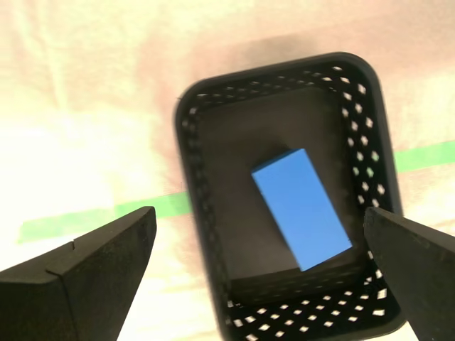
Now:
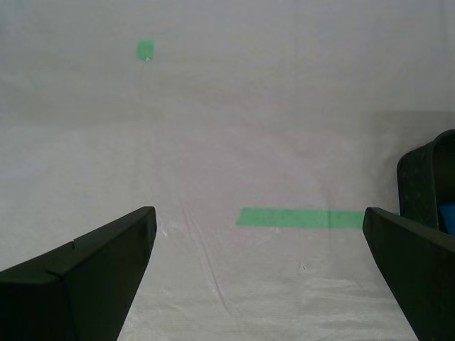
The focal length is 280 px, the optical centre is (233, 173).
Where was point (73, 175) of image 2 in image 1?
out of view
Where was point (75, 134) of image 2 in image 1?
out of view
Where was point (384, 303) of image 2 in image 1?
[202, 294]
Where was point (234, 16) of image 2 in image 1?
out of view
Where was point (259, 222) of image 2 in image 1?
[42, 234]
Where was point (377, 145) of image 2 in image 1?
[165, 109]
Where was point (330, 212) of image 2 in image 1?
[121, 205]
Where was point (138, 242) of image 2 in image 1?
on the gripper
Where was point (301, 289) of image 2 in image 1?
hidden
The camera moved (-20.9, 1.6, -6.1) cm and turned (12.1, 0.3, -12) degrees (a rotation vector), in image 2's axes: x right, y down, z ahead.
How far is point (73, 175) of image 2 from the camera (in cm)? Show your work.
In image 1: out of view, so can't triangulate
Depth by eye ≈ 29.3 cm
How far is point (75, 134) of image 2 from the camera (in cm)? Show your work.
In image 1: out of view, so can't triangulate
Depth by eye ≈ 29.9 cm
